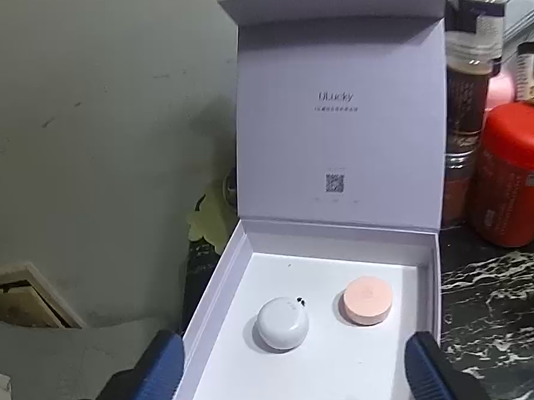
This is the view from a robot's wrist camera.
<question>In Hebrew reading order, which of the round pink disc or the red canister would be read first?</question>
<answer>the red canister</answer>
<question>If the robot pushed the round pink disc sideways toward the red canister, would it push to the left or right, as seen by the camera?</question>
<answer>right</answer>
